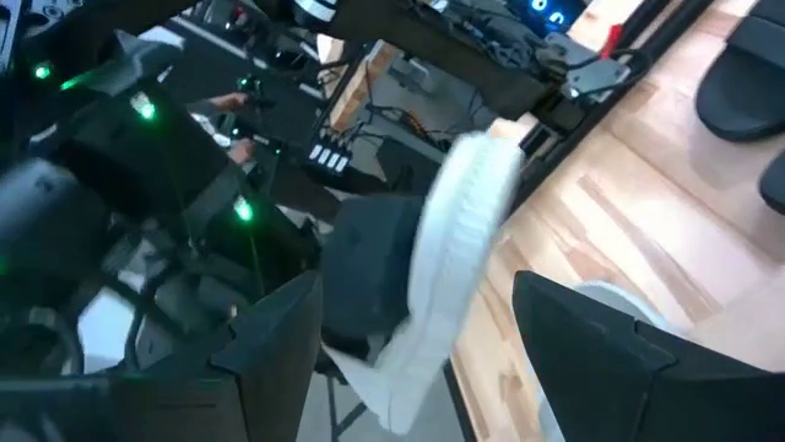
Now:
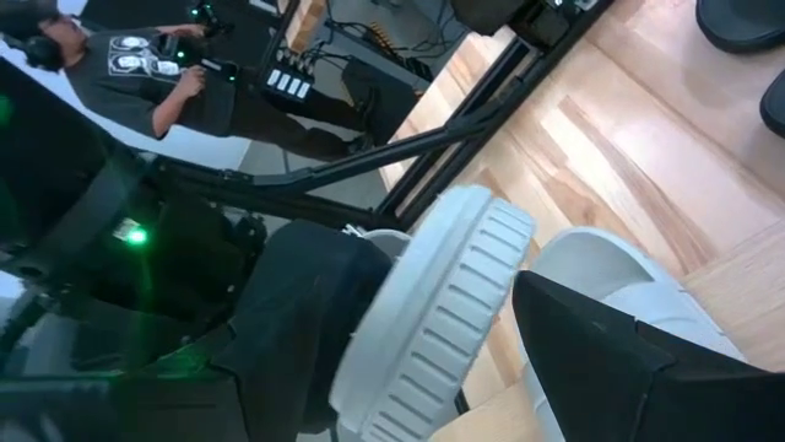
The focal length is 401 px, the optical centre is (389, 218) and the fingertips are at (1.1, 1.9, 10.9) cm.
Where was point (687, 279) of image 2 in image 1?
[691, 328]
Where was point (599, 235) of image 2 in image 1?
[611, 289]
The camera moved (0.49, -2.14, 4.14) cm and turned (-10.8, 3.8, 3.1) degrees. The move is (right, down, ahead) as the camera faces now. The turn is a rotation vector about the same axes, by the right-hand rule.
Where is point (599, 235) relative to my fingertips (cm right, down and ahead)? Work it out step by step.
In image 1: (611, 289)
Lens distortion: small
With the camera's turn undone = (611, 289) rotated by (10.8, -3.8, -3.1) degrees = (576, 201)
Shift in y = 201 - 235 = -34 px
Pixels from centre = 201 - 218 = -17 px
Depth = (focal length * move down - pixels from centre * move ahead) / shift = (401 * (-2.14) - (-17) * 4.14) / (-34) = (-858.14 - (-70.38)) / (-34) = -787.76 / (-34) = 23.2 cm
Right of the camera: about 12.3 cm
Down from the camera: about 1.0 cm
Offset = (right, down, depth) - fingertips = (12.3, 1.0, 23.2) - (1.1, 1.9, 10.9) = (11.2, -0.9, 12.3) cm
Between the fingers? no
